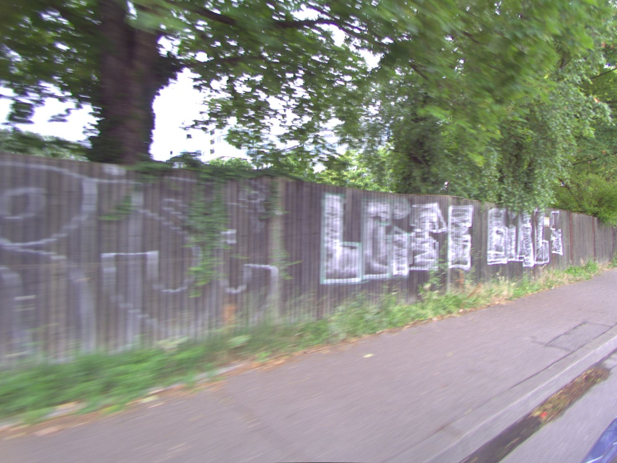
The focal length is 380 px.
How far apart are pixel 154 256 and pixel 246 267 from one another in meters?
1.08

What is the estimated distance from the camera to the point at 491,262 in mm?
8425

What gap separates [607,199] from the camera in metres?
15.9

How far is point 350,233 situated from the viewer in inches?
227

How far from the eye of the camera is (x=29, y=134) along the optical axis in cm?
472

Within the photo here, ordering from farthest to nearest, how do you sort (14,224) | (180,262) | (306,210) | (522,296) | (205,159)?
(522,296)
(306,210)
(205,159)
(180,262)
(14,224)

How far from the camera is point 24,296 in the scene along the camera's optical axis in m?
3.37

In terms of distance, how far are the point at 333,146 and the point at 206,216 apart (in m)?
2.52

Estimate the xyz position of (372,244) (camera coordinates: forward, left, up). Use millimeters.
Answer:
(6062, -1017, -205)

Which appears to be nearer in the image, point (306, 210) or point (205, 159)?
point (205, 159)

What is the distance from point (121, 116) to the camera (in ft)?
16.0

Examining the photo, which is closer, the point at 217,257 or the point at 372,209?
the point at 217,257

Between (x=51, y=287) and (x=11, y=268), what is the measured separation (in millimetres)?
343

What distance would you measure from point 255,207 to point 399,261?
2.90 m

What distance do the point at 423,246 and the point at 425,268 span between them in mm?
384

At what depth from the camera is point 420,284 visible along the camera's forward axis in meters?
6.69

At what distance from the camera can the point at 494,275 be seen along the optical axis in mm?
8461

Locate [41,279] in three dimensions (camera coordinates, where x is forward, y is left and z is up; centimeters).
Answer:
(347, 236, -40)

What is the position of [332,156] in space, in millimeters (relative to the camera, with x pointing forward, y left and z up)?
(5956, -388, 1119)

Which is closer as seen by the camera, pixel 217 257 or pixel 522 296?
pixel 217 257

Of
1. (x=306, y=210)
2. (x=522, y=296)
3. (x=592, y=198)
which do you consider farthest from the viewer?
(x=592, y=198)

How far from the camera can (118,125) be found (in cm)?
487

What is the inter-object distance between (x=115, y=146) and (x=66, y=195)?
1.34 metres
